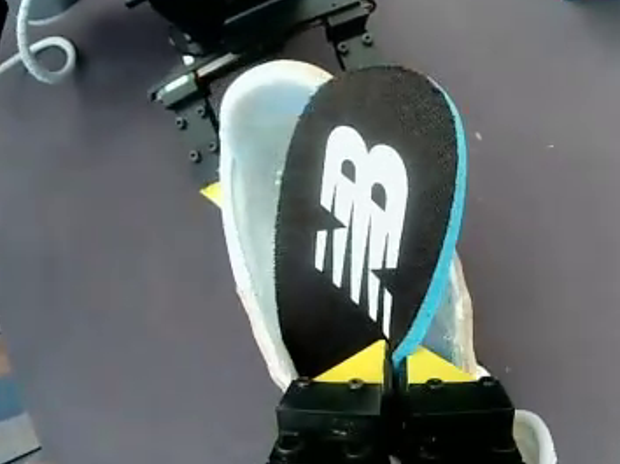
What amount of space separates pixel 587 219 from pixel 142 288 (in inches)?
12.77

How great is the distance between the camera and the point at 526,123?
0.21 m

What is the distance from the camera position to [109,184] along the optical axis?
269mm

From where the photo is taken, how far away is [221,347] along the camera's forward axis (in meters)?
0.24

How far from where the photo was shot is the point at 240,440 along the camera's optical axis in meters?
0.23

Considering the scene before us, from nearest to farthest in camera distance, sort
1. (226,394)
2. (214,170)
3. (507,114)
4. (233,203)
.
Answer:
(233,203) → (214,170) → (507,114) → (226,394)

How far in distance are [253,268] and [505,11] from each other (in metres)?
0.27

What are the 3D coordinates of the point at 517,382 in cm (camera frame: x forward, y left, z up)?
(20.3, -13.2, -10.5)

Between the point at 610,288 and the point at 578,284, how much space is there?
2.9 centimetres

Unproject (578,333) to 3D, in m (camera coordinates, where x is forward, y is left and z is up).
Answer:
(0.197, -0.179, -0.075)

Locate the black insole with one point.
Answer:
(363,217)

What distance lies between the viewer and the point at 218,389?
0.785ft

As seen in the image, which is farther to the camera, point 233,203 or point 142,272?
point 142,272

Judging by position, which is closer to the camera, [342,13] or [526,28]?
[342,13]

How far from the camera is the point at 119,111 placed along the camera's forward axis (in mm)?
274

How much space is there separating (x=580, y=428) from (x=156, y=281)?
0.33 m

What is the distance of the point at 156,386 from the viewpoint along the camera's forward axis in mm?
248

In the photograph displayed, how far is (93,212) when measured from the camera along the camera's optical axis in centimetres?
27.0
